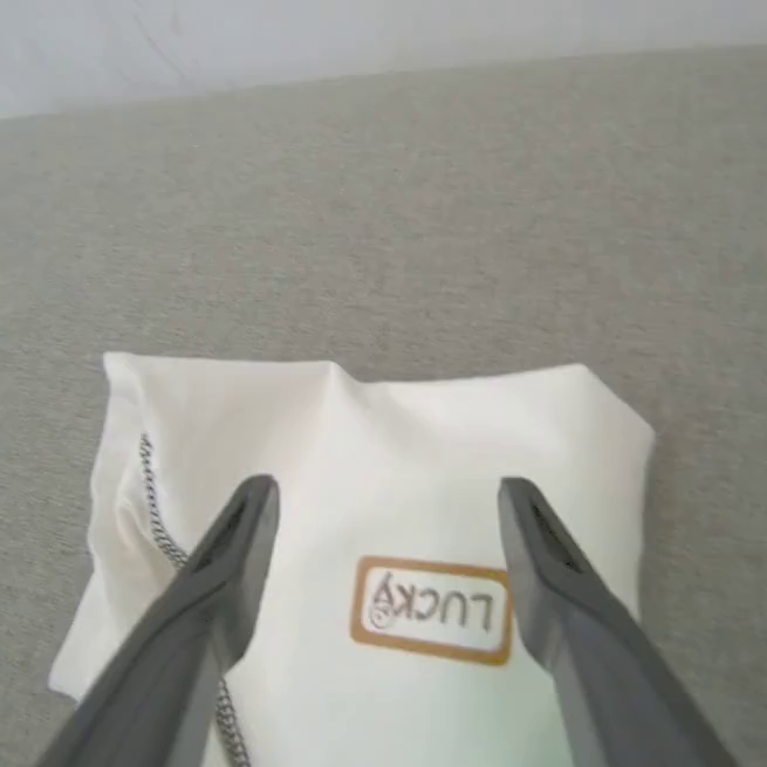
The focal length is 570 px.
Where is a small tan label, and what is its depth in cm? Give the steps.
Pixel: (432, 607)
Endpoints: (427, 655), (441, 564)
Size in the image = sqrt((441 - 427)^2 + (655 - 564)^2) = 92 px
Physical size ≈ 2.2 cm
Depth = focal length * physical size / size in the image = 570 * 2.2 / 92 = 13.6 cm
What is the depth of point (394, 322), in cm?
21.9
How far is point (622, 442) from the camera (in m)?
0.149
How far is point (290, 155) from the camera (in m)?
0.300
